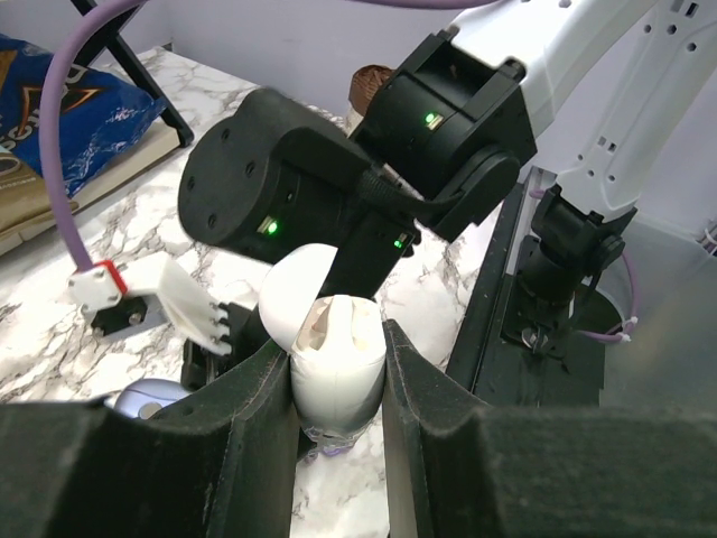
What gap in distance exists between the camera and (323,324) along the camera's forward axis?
0.365 feet

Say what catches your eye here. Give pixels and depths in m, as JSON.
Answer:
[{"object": "white oval case", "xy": [337, 359], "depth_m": 0.099}]

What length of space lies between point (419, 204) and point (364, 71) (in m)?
0.45

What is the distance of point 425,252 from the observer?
1.810 ft

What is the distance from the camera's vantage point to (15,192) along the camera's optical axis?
1.333ft

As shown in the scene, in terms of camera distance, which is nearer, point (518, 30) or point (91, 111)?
point (518, 30)

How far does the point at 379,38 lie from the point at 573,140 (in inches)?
13.87

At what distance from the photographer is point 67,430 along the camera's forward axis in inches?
1.30

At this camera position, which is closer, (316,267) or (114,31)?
(316,267)

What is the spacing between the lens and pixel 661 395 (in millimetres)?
458

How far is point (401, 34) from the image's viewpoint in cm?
68.4

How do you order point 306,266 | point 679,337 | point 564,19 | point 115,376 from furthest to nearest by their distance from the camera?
point 679,337, point 115,376, point 564,19, point 306,266

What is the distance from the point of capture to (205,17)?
80.8cm

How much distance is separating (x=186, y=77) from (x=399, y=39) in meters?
0.38

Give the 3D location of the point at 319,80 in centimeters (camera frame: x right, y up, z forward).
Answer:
(-7.5, 35.1, 79.0)

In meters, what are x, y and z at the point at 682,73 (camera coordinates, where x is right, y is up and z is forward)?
(0.234, 0.146, 0.316)

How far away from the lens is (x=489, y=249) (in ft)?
1.92

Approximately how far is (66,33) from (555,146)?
78.0 cm
